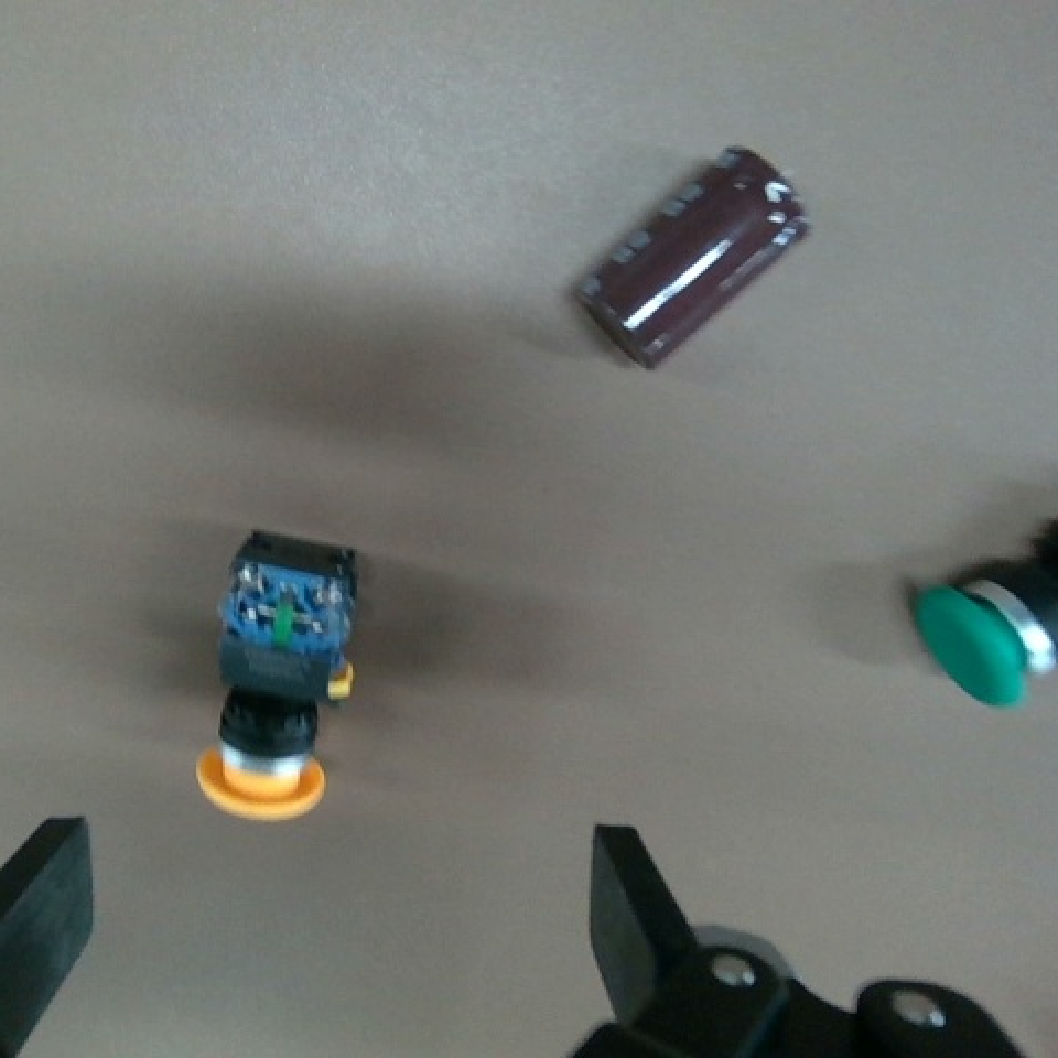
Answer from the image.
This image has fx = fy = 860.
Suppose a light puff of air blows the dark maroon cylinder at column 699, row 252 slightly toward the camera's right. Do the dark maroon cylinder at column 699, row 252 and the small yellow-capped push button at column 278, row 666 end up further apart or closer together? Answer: further apart
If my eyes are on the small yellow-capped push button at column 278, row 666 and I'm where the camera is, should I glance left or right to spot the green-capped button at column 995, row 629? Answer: right
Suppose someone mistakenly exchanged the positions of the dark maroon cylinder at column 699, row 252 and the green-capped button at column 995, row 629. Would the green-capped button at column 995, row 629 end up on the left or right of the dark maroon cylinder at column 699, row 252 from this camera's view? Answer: left
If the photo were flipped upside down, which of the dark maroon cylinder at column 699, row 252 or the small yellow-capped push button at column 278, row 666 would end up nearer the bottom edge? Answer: the dark maroon cylinder
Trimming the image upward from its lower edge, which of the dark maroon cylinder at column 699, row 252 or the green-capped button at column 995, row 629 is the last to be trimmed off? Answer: the dark maroon cylinder
